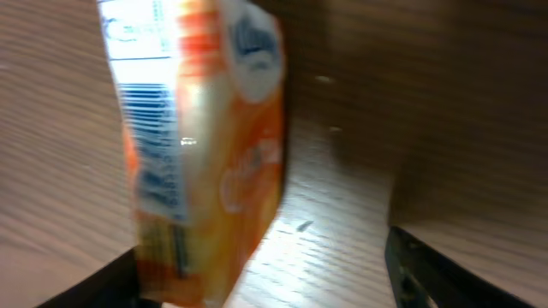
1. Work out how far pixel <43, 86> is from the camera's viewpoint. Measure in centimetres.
12.3 centimetres.
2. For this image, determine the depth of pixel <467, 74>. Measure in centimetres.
8.5 centimetres.
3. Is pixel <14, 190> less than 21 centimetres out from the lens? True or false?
True.
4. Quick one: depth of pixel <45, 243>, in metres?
0.152 metres.
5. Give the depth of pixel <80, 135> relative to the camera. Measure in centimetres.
12.6 centimetres.
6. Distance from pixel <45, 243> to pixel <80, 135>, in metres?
0.074 metres.
